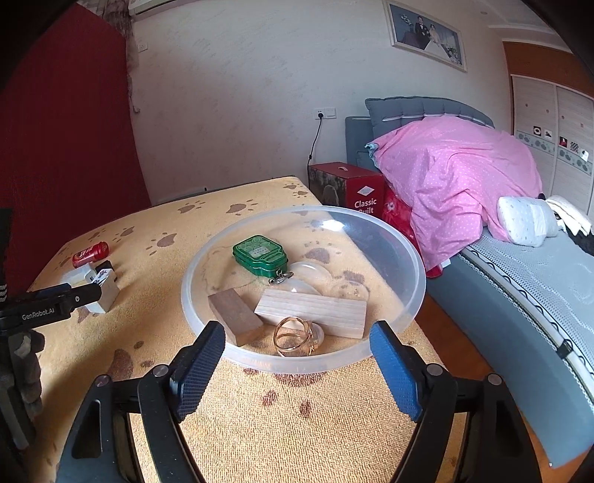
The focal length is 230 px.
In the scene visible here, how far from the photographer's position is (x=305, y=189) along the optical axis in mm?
482

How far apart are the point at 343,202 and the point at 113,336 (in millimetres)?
1244

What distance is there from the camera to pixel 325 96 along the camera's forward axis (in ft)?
4.804

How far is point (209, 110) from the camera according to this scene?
1.324 metres

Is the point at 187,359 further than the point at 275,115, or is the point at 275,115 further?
the point at 275,115

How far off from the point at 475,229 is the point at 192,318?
106.0 cm

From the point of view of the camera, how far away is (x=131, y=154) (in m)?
1.178

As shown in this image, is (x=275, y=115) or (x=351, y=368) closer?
(x=351, y=368)

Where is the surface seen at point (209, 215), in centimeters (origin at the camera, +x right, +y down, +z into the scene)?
(-16.2, -5.1, 40.6)

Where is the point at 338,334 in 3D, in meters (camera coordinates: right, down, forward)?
(0.032, 0.071, 0.165)

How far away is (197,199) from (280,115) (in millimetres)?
1257

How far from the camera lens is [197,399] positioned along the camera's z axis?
6.6 cm

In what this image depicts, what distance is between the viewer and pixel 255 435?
105 millimetres

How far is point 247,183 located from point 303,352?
5.296ft

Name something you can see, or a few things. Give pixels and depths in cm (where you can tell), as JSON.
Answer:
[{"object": "clear plastic bowl", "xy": [409, 260]}, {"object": "green tin keychain", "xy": [260, 255], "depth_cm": 24.1}, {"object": "dark wooden block", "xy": [234, 314], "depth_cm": 17.8}, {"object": "gold ring", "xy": [296, 337]}, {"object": "pale wooden block", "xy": [312, 311], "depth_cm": 17.7}]

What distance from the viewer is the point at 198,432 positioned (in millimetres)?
103

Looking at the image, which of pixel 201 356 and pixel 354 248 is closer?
pixel 201 356

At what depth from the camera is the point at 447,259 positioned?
0.907 meters
